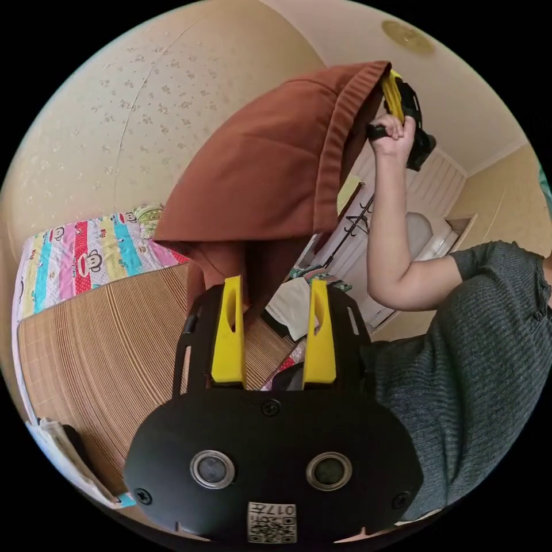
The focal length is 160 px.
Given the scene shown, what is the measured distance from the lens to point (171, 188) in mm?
1099

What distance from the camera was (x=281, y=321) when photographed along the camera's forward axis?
824mm

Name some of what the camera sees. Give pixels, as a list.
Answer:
- white garment [294, 299]
- coat rack [351, 218]
- striped cartoon-print sheet [86, 258]

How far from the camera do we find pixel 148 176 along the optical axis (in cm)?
85.8
